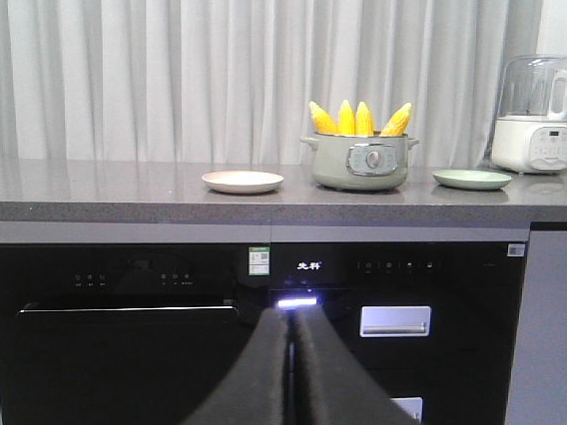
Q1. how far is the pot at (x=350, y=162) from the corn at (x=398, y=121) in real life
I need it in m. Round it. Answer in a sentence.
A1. The pot at (x=350, y=162) lies at a distance from the corn at (x=398, y=121) of about 0.2 m.

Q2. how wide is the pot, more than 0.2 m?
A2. no

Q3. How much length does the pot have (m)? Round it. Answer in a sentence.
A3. Measured along its longest side, the pot is about 0.2 m.

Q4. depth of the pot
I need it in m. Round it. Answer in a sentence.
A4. The distance from the camera to the pot is 1.1 m.

